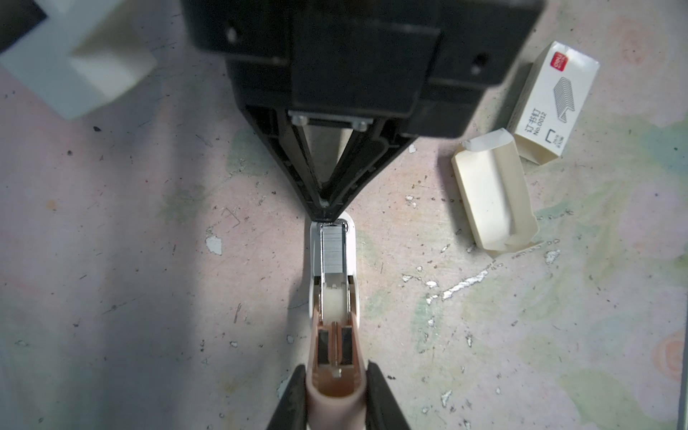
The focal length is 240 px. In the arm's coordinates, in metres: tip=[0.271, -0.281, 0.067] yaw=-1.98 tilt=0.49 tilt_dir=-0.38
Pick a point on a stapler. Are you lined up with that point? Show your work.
Stapler: at (333, 261)
Where the gripper would land: (332, 374)
Error right in the picture ~ 0.000 m
Error up in the picture ~ 0.038 m
Picture right, in the arm's axes = (cos(yaw), sin(yaw)) = (cos(-1.98), sin(-1.98)) = (-0.398, -0.917)
Picture up, in the arm's axes = (-sin(yaw), cos(yaw)) = (0.917, -0.398)
Move = error right * picture right + error up * picture up = 0.000 * (-0.398, -0.917) + 0.038 * (0.917, -0.398) = (0.035, -0.015) m
Target = tip + move = (0.271, -0.281) + (0.035, -0.015) = (0.306, -0.296) m
Distance to move = sqrt(0.035**2 + (-0.015)**2) = 0.038 m
Lined up (within 0.02 m)? 0.038 >= 0.02, so no
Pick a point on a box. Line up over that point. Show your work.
Box: at (551, 108)
Where the gripper would land: (332, 374)
Error right in the picture ~ 0.122 m
Error up in the picture ~ 0.118 m
Picture right, in the arm's axes = (cos(yaw), sin(yaw)) = (cos(-1.98), sin(-1.98)) = (-0.398, -0.917)
Picture up, in the arm's axes = (-sin(yaw), cos(yaw)) = (0.917, -0.398)
Move = error right * picture right + error up * picture up = 0.122 * (-0.398, -0.917) + 0.118 * (0.917, -0.398) = (0.060, -0.159) m
Target = tip + move = (0.271, -0.281) + (0.060, -0.159) = (0.331, -0.440) m
Distance to move = sqrt(0.060**2 + (-0.159)**2) = 0.170 m
Lined up before the move (within 0.02 m)? 0.170 >= 0.02, so no
